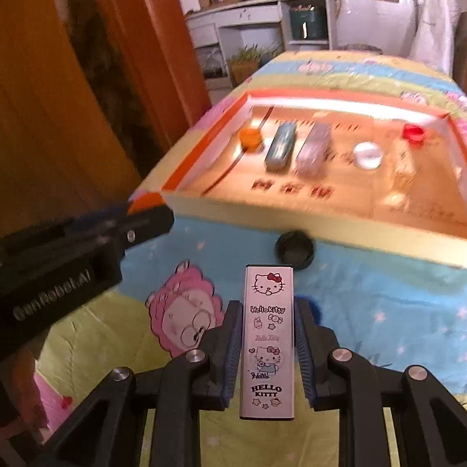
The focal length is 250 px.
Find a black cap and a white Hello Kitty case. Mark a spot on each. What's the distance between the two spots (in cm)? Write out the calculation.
Black cap: at (293, 249), depth ≈ 18.7 cm
White Hello Kitty case: at (268, 354), depth ≈ 10.3 cm
Difference in the image plane ≈ 4.8 cm
Depth difference = 18.7 − 10.3 = 8.4 cm
Straight-line distance = √(difference in the image plane² + depth difference²) = √(4.8² + 8.4²) = 9.7 cm
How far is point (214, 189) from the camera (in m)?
0.23
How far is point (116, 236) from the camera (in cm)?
9.9
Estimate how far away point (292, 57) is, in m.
0.55
